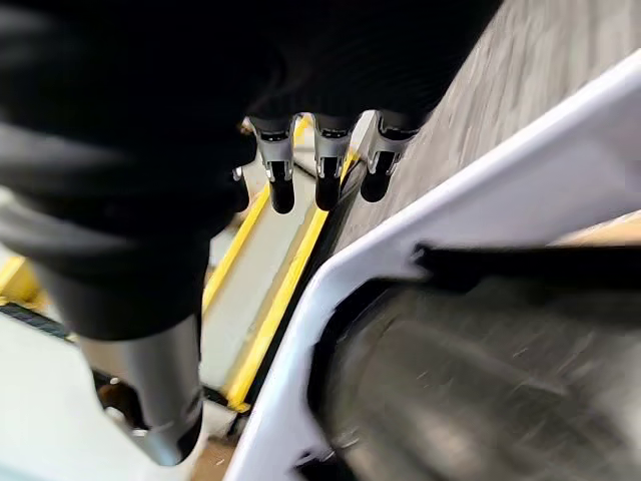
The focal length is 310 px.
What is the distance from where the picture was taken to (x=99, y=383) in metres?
0.075

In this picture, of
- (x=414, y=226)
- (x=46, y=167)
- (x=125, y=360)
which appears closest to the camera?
(x=46, y=167)

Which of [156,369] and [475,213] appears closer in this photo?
[156,369]

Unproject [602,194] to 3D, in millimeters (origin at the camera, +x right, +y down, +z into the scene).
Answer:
(138, -28, 146)

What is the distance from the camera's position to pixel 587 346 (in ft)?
0.371

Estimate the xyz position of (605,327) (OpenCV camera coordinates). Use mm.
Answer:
(106, 25, 111)

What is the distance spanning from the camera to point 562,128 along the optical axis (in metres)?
0.135

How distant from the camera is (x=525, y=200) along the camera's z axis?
0.164 metres

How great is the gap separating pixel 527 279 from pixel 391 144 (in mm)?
87

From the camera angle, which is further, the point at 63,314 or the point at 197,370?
the point at 197,370

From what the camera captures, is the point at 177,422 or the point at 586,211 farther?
the point at 586,211

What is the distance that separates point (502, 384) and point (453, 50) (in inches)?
4.91

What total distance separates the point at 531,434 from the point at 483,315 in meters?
0.052

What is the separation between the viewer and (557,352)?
12.0 cm

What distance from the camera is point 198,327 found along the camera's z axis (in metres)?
0.077

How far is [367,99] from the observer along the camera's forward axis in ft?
0.247

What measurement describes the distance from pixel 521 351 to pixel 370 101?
11.8 cm

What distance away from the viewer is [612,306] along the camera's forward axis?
0.370 ft

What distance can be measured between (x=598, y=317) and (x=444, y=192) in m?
0.095

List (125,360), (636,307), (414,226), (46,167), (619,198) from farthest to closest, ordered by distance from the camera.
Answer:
1. (414,226)
2. (619,198)
3. (636,307)
4. (125,360)
5. (46,167)

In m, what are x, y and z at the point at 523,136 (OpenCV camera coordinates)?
(0.102, -0.056, 0.149)

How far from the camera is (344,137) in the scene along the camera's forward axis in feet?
0.439
